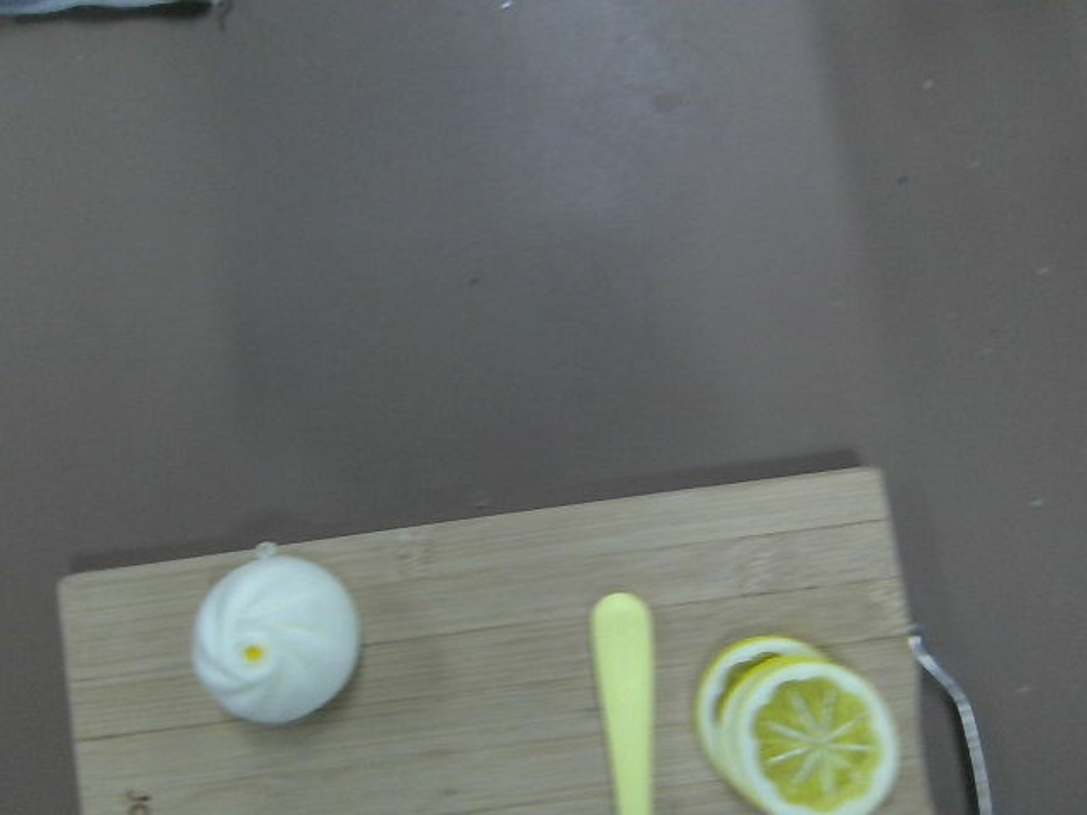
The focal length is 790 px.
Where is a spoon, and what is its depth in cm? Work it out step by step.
Pixel: (620, 615)
Edge pixels: (601, 706), (653, 702)
Size in the image = √((653 - 601)² + (706 - 702)²) = 52 px
Physical size ≈ 2.0 cm
Depth = focal length · physical size / size in the image = 790 · 2.0 / 52 = 30.4 cm
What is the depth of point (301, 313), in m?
0.34
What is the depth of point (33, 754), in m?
0.33
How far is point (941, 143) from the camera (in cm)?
33.1
